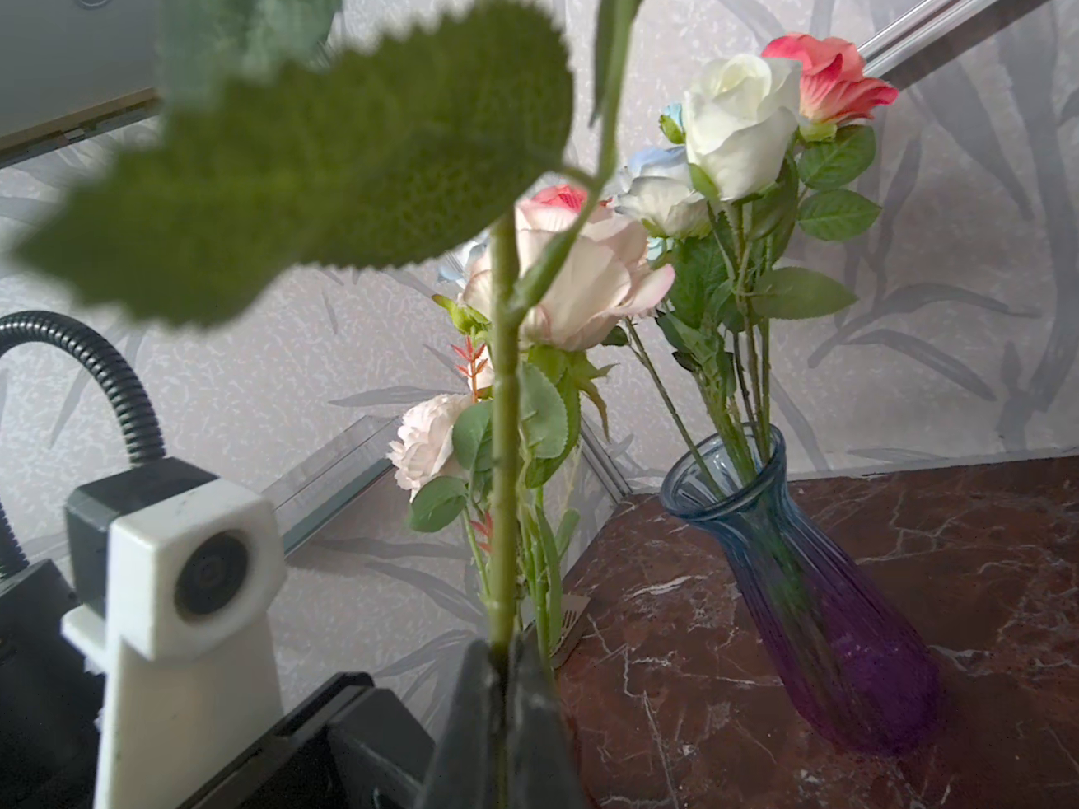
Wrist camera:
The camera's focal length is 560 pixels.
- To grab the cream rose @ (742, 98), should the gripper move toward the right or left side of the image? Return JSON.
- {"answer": "right"}
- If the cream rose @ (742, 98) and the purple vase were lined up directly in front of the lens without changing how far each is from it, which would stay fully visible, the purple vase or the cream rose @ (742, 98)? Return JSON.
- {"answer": "the cream rose"}
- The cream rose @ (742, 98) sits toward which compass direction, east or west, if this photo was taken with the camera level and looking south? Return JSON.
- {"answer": "west"}
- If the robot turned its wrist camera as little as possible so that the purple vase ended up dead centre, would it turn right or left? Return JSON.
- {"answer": "right"}
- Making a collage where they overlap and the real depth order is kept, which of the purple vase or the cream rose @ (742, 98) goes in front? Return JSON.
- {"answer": "the cream rose"}
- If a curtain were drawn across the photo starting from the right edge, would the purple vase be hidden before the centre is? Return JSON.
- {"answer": "yes"}
